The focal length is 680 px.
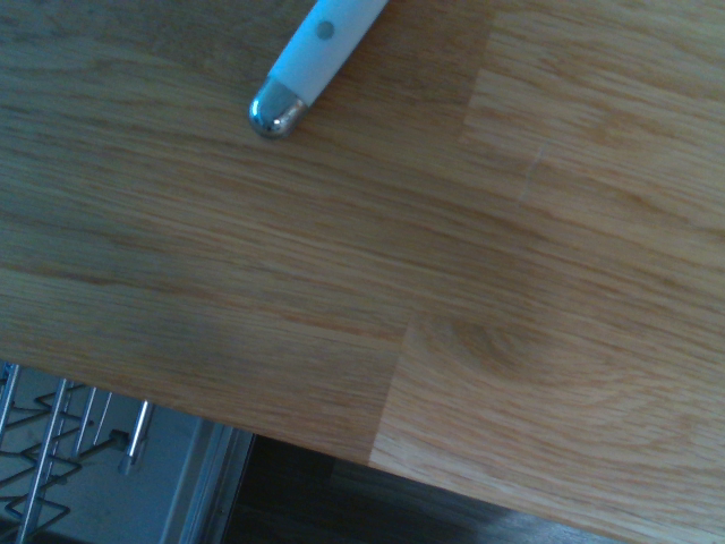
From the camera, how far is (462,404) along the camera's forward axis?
195 millimetres

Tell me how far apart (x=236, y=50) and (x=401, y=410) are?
111mm

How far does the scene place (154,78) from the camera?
7.55 inches

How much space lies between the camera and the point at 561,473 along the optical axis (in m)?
0.20

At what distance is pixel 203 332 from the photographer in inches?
7.64

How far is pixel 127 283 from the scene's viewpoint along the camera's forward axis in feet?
0.64

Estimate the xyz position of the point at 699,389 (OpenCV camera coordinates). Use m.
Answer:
(0.094, 0.035, 0.195)

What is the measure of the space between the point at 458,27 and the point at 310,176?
58 mm

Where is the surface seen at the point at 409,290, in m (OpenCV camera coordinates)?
(0.013, 0.007, 0.193)

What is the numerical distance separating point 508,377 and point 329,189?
7.3cm

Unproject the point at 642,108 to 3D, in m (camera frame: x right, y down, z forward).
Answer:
(0.077, -0.044, 0.192)

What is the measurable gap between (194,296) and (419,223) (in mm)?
67

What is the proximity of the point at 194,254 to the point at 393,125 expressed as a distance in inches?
2.62

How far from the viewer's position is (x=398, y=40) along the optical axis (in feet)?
0.63

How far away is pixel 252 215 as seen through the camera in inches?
7.59

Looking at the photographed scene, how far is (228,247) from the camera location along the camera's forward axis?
0.633 feet

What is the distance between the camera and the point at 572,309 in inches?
7.62
